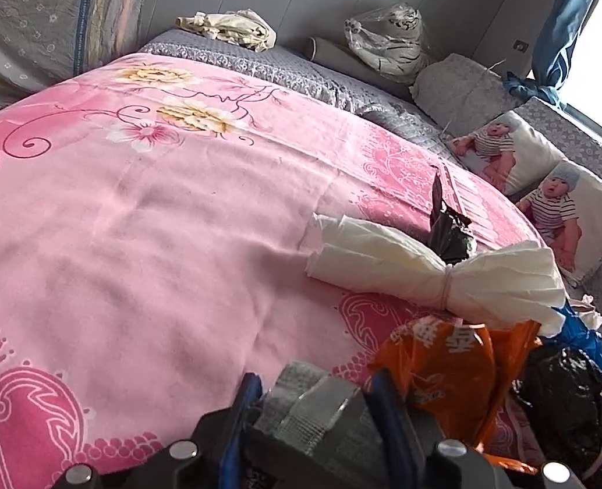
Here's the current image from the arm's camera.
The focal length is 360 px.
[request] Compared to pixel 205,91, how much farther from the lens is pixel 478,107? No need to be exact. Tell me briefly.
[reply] Roughly 48 inches farther from the camera.
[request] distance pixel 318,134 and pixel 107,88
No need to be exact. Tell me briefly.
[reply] Estimated: 10 inches.
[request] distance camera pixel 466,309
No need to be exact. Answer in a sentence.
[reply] That's 8 inches.
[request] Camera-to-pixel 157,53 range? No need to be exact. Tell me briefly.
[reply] 45 inches, roughly.
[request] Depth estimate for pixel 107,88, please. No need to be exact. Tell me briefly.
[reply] About 13 inches from the camera.
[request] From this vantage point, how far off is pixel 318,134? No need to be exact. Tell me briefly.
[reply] Maybe 16 inches.
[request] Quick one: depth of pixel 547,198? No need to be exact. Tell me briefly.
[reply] 40 inches, roughly.
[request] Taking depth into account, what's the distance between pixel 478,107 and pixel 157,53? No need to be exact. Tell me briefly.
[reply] roughly 61 inches
